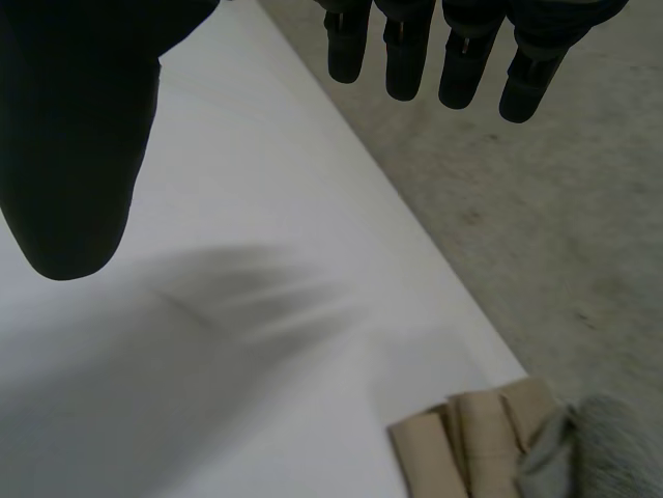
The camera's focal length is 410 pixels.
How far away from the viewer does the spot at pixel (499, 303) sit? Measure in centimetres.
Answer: approximately 61.3 cm
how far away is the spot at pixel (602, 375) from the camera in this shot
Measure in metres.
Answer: approximately 0.549 m
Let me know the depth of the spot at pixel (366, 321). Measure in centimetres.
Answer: approximately 33.7 cm
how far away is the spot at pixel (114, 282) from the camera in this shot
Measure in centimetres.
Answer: approximately 19.2 cm
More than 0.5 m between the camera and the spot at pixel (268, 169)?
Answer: nope
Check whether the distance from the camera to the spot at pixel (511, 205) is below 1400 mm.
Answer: yep
